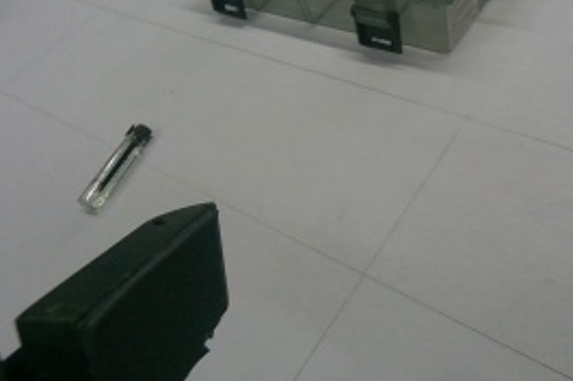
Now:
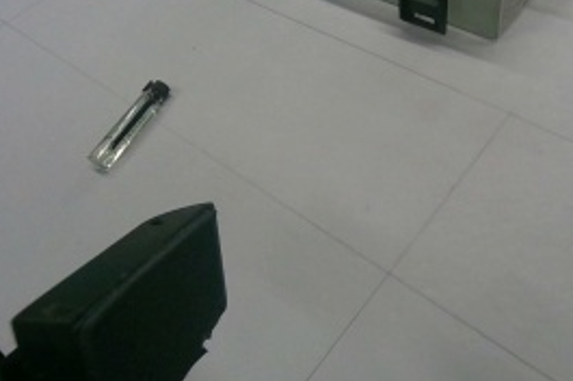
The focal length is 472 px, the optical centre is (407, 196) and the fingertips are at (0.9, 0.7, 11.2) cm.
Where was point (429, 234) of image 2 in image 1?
[399, 235]
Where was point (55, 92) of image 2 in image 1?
[44, 145]
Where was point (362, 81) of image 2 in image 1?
[329, 104]
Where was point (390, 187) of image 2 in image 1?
[360, 196]
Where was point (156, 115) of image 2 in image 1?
[139, 156]
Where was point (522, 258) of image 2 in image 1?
[488, 247]
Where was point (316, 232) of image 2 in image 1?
[293, 244]
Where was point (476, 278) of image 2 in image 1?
[447, 269]
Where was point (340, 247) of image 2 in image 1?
[316, 255]
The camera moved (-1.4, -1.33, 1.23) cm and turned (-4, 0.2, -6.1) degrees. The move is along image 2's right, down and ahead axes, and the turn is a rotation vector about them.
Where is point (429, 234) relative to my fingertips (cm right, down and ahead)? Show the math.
In image 1: (399, 235)
Lens distortion: small
Corrected for the turn = (399, 235) rotated by (4, -0.2, 6.1) degrees = (395, 201)
Disparity in x = 395 - 429 = -34 px
Pixels from centre = 395 - 407 = -12 px
Depth = (focal length * move right - pixels from centre * move ahead) / disparity = (472 * (-1.4) - (-12) * 1.23) / (-34) = (-660.8 - (-14.76)) / (-34) = -646.04 / (-34) = 19.0 cm
Right of the camera = (x - centre x) * depth / focal length = (429 - 407) * 19.0 / 472 = 0.9 cm
Down from the camera = (y - centre y) * depth / focal length = (234 - 196) * 19.0 / 472 = 1.5 cm
Offset = (right, down, depth) - fingertips = (0.9, 1.5, 19.0) - (0.9, 0.7, 11.2) = (0.0, 0.8, 7.8) cm
Is that point where the fingertips would close? no
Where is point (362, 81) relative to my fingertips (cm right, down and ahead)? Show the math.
In image 1: (329, 104)
Lens distortion: small
Corrected for the turn = (329, 104) rotated by (4, -0.2, 6.1) degrees = (338, 61)
Disparity in x = 338 - 362 = -24 px
Pixels from centre = 338 - 407 = -69 px
Depth = (focal length * move right - pixels from centre * move ahead) / disparity = (472 * (-1.4) - (-69) * 1.23) / (-24) = (-660.8 - (-84.87)) / (-24) = -575.93 / (-24) = 24.0 cm
Right of the camera = (x - centre x) * depth / focal length = (362 - 407) * 24.0 / 472 = -2.3 cm
Down from the camera = (y - centre y) * depth / focal length = (81 - 196) * 24.0 / 472 = -5.8 cm
Offset = (right, down, depth) - fingertips = (-2.3, -5.8, 24.0) - (0.9, 0.7, 11.2) = (-3.2, -6.5, 12.8) cm
Is that point where the fingertips would close? no
